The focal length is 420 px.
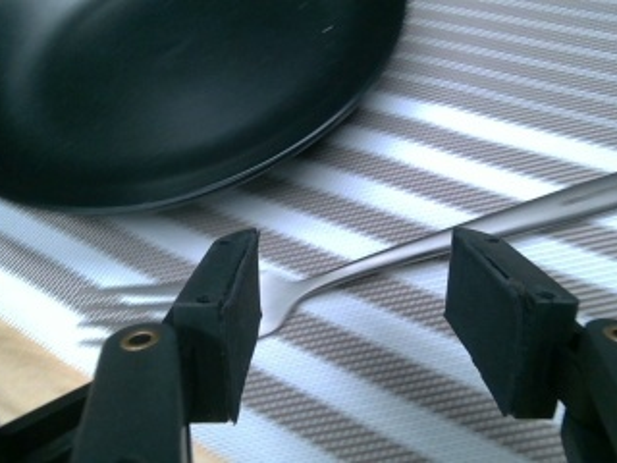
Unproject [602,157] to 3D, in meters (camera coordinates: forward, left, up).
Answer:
(0.147, -0.106, 0.027)

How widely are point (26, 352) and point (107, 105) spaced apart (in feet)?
0.353

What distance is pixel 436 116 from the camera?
0.167m

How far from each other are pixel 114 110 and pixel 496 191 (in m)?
0.162

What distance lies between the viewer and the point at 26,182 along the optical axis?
155mm

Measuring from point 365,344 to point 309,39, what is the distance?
0.137 meters

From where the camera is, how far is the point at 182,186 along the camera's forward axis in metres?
0.142

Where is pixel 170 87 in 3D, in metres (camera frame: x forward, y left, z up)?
(0.189, 0.062, 0.064)

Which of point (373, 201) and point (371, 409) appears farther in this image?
point (373, 201)

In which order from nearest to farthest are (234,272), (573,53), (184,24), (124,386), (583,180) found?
(124,386) < (234,272) < (583,180) < (573,53) < (184,24)

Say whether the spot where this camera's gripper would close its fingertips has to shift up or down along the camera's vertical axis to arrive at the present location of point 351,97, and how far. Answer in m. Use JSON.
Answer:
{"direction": "up", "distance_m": 0.053}

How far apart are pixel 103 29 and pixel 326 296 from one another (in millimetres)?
185

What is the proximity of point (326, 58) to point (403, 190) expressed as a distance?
0.230ft

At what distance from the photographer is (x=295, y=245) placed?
14.9 centimetres

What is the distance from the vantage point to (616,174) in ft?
0.465

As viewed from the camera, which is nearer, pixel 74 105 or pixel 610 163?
pixel 610 163

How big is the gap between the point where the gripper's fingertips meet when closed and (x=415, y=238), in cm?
4.0

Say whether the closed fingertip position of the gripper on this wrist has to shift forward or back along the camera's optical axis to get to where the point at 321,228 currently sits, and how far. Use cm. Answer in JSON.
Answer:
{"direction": "forward", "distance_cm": 3.9}

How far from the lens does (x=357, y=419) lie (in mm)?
119

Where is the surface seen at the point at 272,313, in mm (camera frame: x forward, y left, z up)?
(138, 12, -27)

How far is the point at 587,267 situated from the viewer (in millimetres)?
129

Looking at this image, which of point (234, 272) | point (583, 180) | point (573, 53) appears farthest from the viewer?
point (573, 53)

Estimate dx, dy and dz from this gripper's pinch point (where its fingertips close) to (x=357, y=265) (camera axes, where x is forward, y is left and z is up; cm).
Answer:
(2.9, -0.5, -0.5)

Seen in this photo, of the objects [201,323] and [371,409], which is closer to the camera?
[201,323]

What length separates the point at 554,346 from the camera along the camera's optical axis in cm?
6.8

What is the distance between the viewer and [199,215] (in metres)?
0.162

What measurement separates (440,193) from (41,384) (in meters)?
0.150
